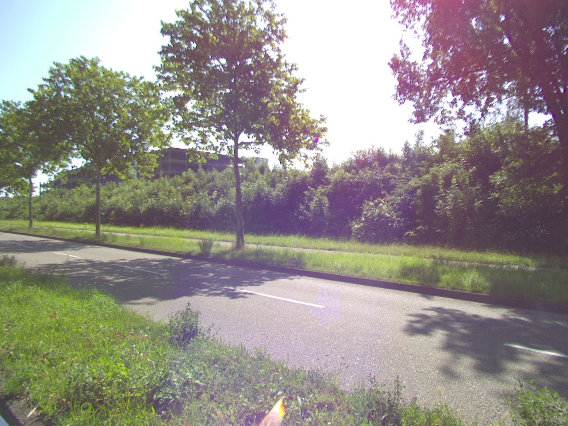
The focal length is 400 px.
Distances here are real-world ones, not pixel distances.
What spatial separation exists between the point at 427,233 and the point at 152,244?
14.6 m

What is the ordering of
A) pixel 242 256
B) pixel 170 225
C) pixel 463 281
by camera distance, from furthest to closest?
pixel 170 225, pixel 242 256, pixel 463 281

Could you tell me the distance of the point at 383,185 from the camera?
28435mm

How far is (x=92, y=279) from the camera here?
10.3 m

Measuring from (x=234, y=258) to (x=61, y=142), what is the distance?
1674cm

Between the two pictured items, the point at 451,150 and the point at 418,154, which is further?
the point at 418,154

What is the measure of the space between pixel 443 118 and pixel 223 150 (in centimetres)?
1078

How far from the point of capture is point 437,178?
25012mm

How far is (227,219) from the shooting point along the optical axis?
34436 millimetres

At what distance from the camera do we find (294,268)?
12.0 m

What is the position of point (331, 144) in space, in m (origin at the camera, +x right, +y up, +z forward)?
(2.19, 3.08, 18.47)

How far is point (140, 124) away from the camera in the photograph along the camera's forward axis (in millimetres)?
29374

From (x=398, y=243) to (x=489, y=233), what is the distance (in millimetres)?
4684

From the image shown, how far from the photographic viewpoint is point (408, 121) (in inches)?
753

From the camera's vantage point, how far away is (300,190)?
32.1 meters

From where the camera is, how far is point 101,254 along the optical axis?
57.9 ft

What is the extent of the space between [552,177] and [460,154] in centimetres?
736

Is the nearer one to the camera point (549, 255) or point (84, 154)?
point (549, 255)

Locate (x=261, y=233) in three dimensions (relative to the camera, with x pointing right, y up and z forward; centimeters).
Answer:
(-169, -151, 3035)

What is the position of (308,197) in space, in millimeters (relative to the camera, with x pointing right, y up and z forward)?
(1925, 1185, 31872)

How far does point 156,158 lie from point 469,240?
2085 cm

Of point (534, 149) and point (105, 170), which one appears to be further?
point (105, 170)

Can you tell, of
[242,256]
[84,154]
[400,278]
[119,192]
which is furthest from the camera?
[119,192]
